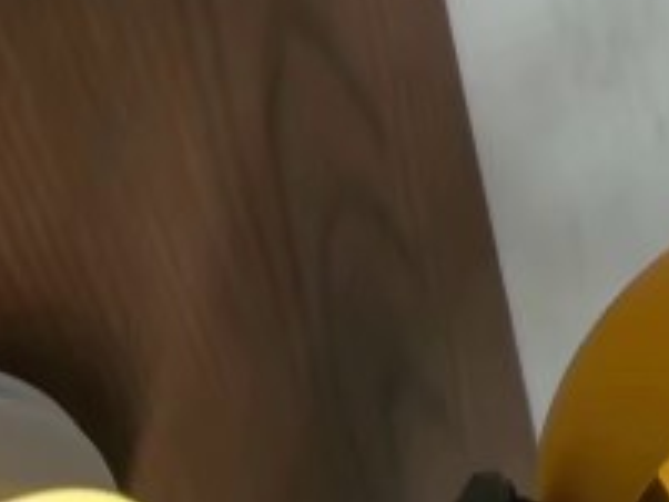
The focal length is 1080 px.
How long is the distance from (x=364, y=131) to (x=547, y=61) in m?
0.093

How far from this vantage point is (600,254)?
0.554 meters

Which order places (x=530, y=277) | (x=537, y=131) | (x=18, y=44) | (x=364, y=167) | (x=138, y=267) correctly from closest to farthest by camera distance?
(x=18, y=44) < (x=138, y=267) < (x=364, y=167) < (x=537, y=131) < (x=530, y=277)

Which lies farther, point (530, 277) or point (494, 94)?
point (530, 277)

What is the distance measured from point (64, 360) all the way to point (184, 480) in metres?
0.084

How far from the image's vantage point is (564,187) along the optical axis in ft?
1.775

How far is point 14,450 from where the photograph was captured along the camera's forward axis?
32.9cm

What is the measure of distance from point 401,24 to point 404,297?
135 mm

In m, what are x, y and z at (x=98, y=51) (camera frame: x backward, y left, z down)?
(-0.368, 0.074, -0.065)

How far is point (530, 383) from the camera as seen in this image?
0.661m

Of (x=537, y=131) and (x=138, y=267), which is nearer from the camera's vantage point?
(x=138, y=267)

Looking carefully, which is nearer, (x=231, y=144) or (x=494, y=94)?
(x=231, y=144)

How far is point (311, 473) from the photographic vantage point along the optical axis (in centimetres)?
51.0

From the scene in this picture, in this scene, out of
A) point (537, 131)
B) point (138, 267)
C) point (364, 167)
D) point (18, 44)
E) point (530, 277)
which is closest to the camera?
point (18, 44)

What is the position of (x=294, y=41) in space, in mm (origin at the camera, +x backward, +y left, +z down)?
(-438, 15, -84)

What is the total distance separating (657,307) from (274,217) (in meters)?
0.366

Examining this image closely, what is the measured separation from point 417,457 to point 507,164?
0.527 ft

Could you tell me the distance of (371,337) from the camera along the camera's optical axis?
525 mm

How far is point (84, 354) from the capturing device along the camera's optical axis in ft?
1.290

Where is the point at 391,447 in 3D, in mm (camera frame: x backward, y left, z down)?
(-559, -31, 98)

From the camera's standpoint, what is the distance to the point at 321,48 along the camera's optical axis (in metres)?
0.451

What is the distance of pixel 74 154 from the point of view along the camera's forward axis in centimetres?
37.1

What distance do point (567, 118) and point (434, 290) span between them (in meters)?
0.114
